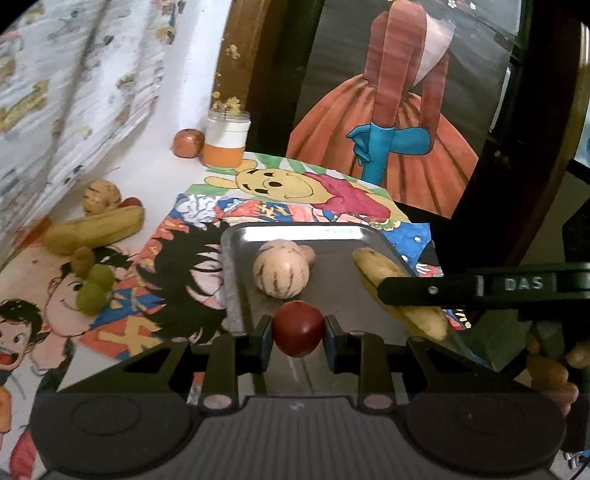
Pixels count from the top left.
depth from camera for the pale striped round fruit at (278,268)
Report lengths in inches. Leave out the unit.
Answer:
9
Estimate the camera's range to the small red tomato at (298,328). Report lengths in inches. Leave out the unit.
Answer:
5
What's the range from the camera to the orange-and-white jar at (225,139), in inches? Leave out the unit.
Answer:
17
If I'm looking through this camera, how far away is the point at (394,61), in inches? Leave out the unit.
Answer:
23
